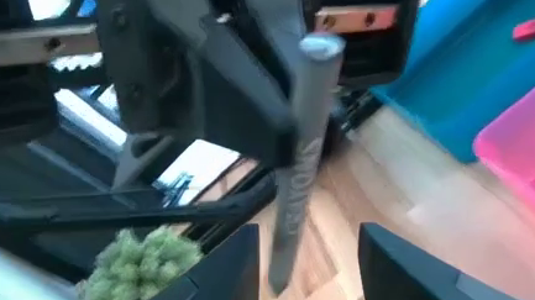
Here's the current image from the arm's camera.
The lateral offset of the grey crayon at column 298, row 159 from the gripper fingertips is 5 millimetres to the left.
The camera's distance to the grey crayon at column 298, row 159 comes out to 95 millimetres.
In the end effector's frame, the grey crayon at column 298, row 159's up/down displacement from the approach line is 25 millimetres up.
